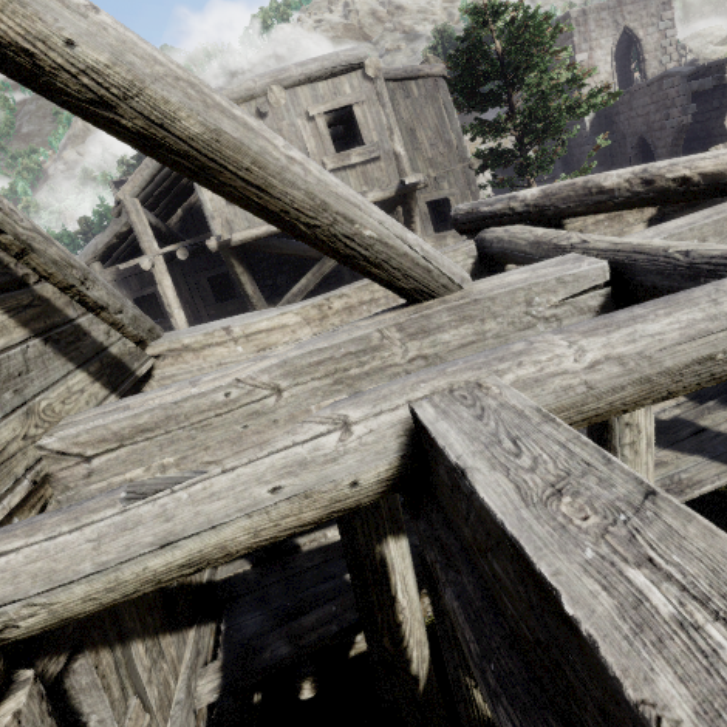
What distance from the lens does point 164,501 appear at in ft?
6.34

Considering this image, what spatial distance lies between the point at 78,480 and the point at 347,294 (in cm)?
340

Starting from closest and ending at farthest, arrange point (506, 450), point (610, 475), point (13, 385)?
1. point (610, 475)
2. point (506, 450)
3. point (13, 385)

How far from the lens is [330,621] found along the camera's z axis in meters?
5.25

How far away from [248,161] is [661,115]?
26487mm

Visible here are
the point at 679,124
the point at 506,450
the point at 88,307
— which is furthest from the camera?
the point at 679,124

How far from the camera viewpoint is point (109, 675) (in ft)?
12.1

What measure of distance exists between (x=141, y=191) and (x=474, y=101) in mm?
10663

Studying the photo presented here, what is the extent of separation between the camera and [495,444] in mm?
1590

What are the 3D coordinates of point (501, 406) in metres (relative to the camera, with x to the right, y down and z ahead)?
(0.51, 0.15, 1.79)

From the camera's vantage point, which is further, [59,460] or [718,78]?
[718,78]

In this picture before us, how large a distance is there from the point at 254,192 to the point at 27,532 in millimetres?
1865

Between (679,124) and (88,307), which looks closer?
(88,307)

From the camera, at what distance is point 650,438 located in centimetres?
412

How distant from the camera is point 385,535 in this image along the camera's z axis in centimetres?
395

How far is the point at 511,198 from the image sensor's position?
6.04m

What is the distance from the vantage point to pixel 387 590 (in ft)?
13.4

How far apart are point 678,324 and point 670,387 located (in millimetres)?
275

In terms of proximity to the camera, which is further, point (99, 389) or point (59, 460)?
point (99, 389)

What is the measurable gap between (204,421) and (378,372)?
122 cm

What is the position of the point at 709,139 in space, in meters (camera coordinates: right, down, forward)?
(17.50, -11.30, 23.48)

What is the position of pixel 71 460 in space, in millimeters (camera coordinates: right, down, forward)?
(-1882, 622, 3382)

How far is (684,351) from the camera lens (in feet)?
6.60
